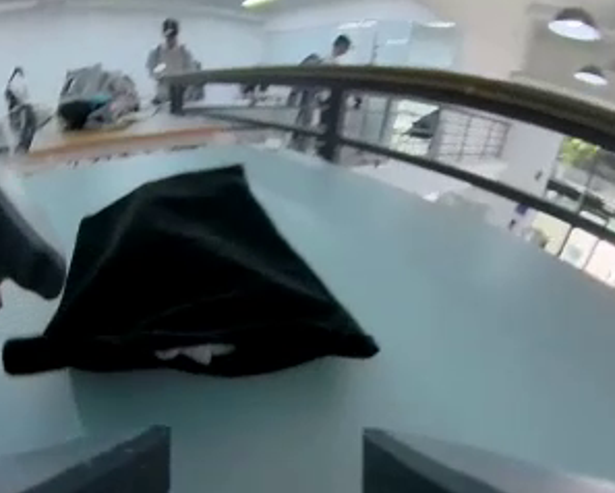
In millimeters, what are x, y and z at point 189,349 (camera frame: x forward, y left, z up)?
(209, 85, -74)

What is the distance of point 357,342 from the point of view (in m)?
0.234

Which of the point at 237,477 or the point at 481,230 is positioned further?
the point at 481,230

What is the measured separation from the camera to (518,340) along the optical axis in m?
0.293

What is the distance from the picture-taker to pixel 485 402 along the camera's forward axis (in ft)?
0.723

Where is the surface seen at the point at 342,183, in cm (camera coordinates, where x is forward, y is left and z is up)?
(68.0, -7.7, 13.7)

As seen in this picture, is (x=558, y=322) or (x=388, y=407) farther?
(x=558, y=322)

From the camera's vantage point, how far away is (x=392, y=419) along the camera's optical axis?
0.648 ft

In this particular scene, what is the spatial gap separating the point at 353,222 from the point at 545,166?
793.5cm

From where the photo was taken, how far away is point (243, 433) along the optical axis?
0.172 m

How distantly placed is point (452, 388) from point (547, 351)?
0.479 ft

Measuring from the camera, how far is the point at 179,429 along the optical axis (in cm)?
16.6

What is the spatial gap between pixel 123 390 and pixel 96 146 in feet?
3.898

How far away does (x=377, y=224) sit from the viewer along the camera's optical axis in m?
0.502

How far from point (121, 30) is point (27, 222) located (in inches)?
280.42

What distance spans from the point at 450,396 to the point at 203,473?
0.188 metres

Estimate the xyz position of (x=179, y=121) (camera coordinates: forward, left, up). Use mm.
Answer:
(1478, 643, 656)

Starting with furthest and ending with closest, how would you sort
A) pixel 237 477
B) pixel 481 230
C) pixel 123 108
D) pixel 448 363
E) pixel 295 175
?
pixel 123 108 > pixel 295 175 > pixel 481 230 > pixel 448 363 > pixel 237 477

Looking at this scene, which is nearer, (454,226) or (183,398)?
(183,398)

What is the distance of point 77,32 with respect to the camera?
4.306 meters

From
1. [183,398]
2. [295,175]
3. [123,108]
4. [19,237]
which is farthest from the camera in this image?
[123,108]

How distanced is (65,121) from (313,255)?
1473mm

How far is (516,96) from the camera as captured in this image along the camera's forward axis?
0.616m
